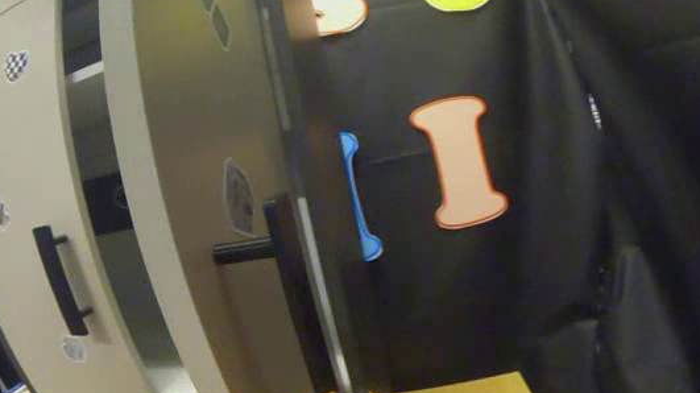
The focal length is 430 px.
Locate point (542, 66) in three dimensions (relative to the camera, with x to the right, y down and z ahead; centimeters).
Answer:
(46.9, -36.7, 91.9)

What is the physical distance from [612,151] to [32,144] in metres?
1.030

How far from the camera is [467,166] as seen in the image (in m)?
0.909

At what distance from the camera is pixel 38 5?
0.204 m

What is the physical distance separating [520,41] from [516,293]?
2.315ft

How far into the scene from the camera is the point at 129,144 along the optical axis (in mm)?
138

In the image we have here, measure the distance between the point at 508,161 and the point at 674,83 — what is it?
0.448 meters

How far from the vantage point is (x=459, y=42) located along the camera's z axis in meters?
0.911

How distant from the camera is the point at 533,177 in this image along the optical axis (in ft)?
3.081

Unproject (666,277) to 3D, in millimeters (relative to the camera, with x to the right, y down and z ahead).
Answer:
(696, 190, 725)

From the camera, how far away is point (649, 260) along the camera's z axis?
31.10 inches

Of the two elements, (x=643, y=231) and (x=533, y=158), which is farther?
(x=533, y=158)

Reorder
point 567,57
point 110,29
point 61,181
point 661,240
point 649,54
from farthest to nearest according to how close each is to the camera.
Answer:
point 567,57, point 661,240, point 649,54, point 61,181, point 110,29

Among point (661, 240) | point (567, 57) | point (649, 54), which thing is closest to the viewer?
point (649, 54)

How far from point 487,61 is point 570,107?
0.236m

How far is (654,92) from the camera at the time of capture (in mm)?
618

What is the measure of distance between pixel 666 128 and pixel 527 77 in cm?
39.5

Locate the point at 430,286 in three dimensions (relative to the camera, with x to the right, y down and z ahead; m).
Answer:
(0.183, 0.231, 0.925)

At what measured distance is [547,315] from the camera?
927 mm

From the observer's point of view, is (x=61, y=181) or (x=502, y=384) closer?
(x=61, y=181)

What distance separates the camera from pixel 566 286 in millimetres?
912

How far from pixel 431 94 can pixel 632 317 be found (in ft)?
2.515

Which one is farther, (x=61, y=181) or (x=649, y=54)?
(x=649, y=54)
